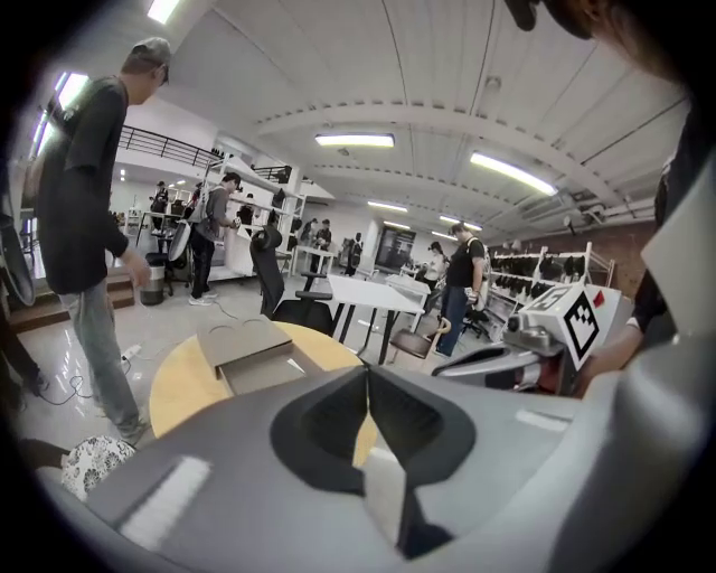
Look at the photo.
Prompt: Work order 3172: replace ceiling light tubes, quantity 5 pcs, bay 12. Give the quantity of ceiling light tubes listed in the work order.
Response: The work order lists 5 pcs of ceiling light tubes.

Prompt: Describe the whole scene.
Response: This is a wide fisheye view of a bright indoor workspace with a white ceiling, long light fixtures and a shiny floor. Several people stand around among tables, chairs and shelving racks, and a round yellowish table holds an open cardboard box. Gripper jaws fill the foreground, and a device with a black-and-white square marker is on the right.

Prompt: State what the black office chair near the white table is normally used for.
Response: It is normally used for sitting on, usually at a desk or table.

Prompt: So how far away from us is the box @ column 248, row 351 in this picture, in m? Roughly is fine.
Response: Depth: 0.4 meters.

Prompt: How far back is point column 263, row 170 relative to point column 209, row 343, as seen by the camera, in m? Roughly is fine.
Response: 6.8 meters more distance.

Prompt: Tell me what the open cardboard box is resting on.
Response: The open cardboard box is on the round yellowish table.

